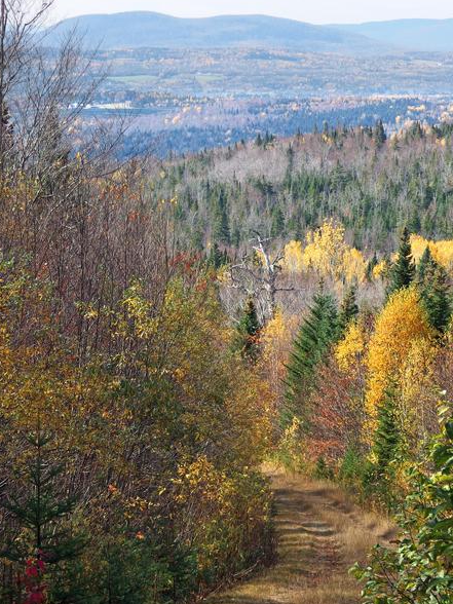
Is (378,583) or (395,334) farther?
(395,334)

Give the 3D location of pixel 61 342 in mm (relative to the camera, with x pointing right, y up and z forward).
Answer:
(-2794, -686, 13488)

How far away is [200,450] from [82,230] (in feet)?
18.9

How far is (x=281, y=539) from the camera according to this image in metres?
25.5

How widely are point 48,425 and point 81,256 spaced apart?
6556 mm

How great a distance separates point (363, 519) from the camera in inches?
1181

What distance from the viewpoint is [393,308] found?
130ft

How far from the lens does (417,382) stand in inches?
1255

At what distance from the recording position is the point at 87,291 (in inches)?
694

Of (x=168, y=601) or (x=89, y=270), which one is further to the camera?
(x=89, y=270)

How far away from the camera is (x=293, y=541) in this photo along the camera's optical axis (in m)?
25.3

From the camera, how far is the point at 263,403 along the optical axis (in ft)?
80.0

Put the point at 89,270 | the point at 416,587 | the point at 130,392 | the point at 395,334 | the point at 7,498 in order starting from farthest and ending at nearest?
1. the point at 395,334
2. the point at 89,270
3. the point at 130,392
4. the point at 7,498
5. the point at 416,587

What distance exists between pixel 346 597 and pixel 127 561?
618cm

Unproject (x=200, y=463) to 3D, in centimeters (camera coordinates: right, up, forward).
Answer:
(-52, -325, 1600)

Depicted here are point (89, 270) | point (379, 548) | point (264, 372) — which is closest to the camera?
point (379, 548)

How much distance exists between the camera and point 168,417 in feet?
52.2

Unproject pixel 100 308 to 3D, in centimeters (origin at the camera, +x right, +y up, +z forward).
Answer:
(-267, -14, 1687)

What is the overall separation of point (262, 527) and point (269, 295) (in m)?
29.3

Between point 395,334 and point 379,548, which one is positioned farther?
point 395,334

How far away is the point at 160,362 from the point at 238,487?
154 inches

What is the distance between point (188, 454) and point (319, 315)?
32764 millimetres

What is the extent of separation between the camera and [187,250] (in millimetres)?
23733
